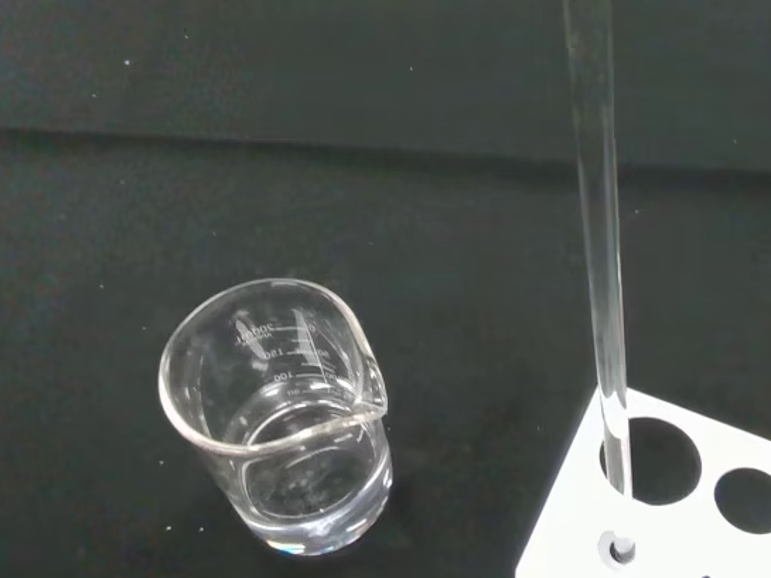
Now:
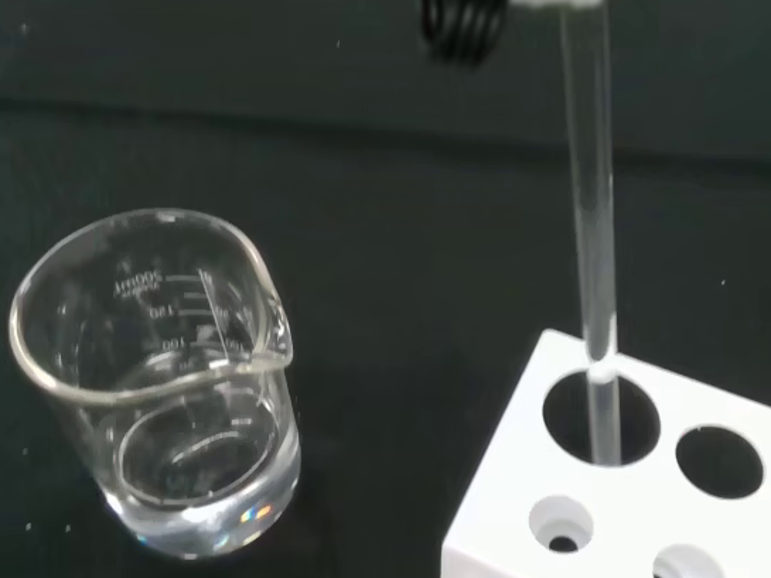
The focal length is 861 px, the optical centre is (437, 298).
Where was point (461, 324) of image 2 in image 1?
[530, 341]
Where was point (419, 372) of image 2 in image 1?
[493, 387]
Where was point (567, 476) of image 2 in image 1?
[620, 513]
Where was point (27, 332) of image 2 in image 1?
[173, 390]
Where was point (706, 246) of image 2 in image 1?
[760, 260]
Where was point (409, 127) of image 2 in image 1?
[479, 147]
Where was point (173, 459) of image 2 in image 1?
[290, 486]
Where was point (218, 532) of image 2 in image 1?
[327, 536]
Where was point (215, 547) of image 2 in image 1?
[325, 547]
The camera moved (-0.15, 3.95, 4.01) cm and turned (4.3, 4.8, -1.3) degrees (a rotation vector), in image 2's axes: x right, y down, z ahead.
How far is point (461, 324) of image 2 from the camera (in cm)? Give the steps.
In image 1: (530, 341)
Lens distortion: small
Corrected for the turn = (530, 341) rotated by (-4.3, -4.8, 1.3) degrees = (456, 407)
Parallax in y = 407 − 324 = 83 px
Pixels from centre = 407 − 298 = 109 px
Depth = (focal length × move down − pixels from centre × move ahead) ÷ parallax = (861 × 3.95 − 109 × 4.01) ÷ 83 = (3400.95 − 437.09) ÷ 83 = 2963.86 ÷ 83 = 35.7 cm
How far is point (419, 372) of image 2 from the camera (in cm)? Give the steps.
In image 1: (493, 387)
Lens distortion: small
Corrected for the turn = (493, 387) rotated by (-4.3, -4.8, 1.3) degrees = (418, 453)
Parallax in y = 453 − 372 = 81 px
Pixels from centre = 453 − 298 = 155 px
Depth = (focal length × move down − pixels from centre × move ahead) ÷ parallax = (861 × 3.95 − 155 × 4.01) ÷ 81 = (3400.95 − 621.55) ÷ 81 = 2779.4 ÷ 81 = 34.3 cm
